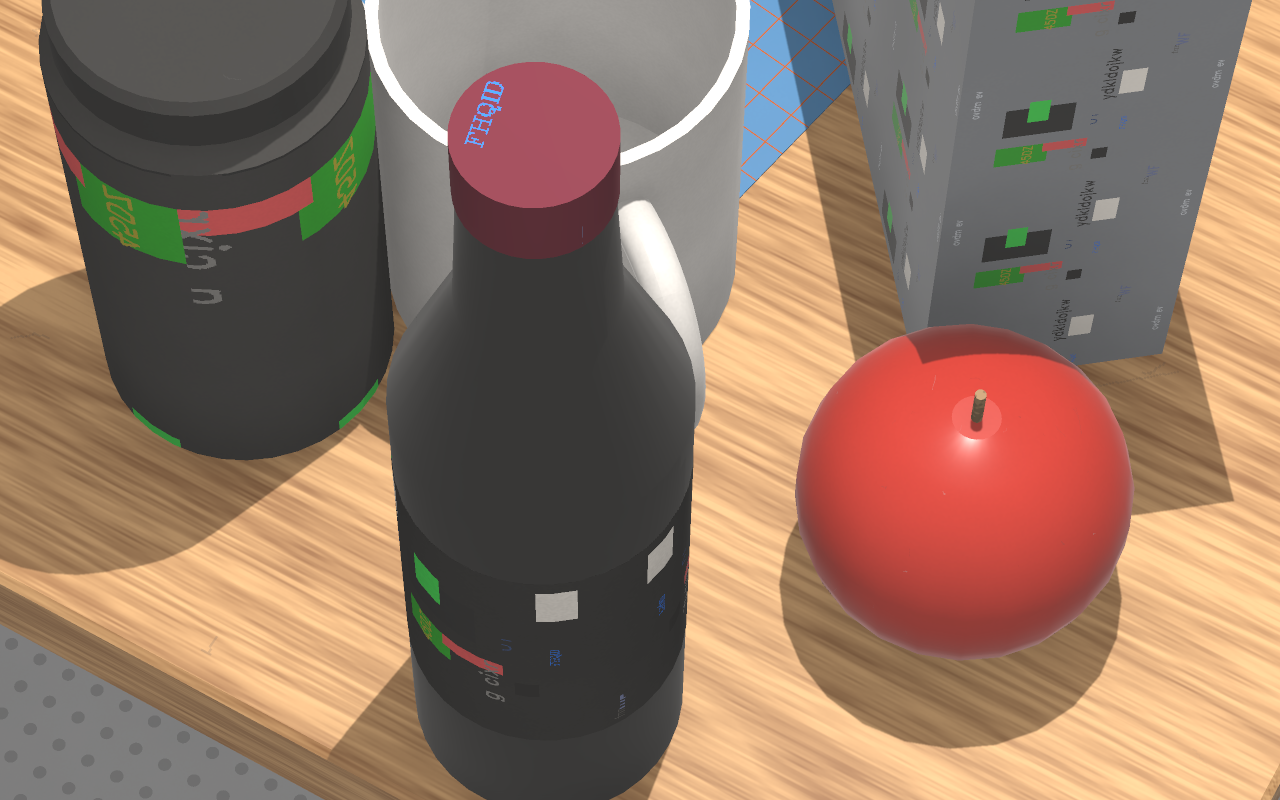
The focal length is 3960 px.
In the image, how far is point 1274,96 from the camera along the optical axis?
0.964 meters

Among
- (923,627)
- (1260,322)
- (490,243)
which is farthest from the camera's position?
(1260,322)

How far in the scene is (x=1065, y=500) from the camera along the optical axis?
2.761 ft

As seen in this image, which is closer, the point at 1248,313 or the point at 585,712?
the point at 585,712

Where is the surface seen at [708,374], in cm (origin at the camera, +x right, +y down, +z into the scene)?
(1.6, -0.6, 92.5)

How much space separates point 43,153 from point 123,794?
67.8 cm

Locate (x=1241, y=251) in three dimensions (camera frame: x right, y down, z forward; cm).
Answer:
(14.3, -3.5, 94.3)

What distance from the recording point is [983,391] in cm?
83.4

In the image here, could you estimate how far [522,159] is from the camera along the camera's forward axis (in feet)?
2.234

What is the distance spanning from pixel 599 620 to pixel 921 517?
8.5 centimetres

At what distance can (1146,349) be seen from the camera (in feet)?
3.033

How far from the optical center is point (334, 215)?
835 millimetres

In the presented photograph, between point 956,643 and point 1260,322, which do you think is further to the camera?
point 1260,322

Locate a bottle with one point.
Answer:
(542, 461)

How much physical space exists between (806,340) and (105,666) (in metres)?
0.180

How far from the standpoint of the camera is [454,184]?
687 millimetres

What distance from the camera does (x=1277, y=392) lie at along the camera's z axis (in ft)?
3.033

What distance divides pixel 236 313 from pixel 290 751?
10.6cm
